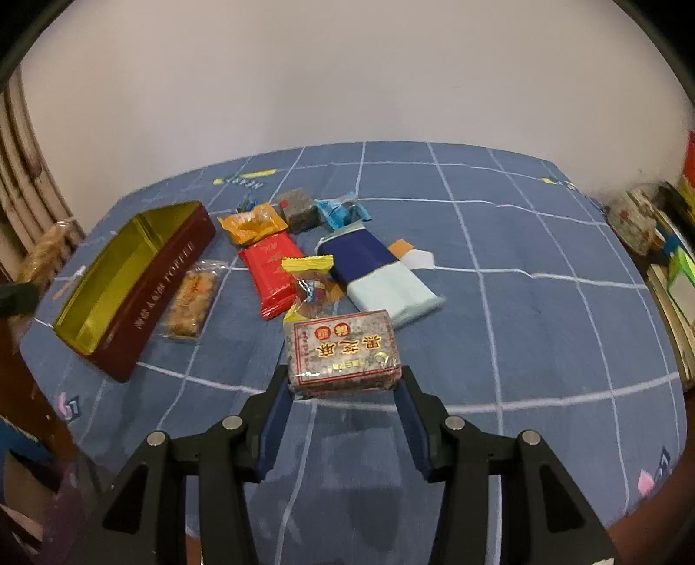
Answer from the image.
A gripper closing on the small boxed snack at <339, 353> needs an opening of about 3.3 cm.
Physically, the small boxed snack at <339, 353> is about 4.7 cm in length.
Of the small boxed snack at <339, 353> and the red packet at <264, 256>, the more distant from the viewpoint is the red packet.
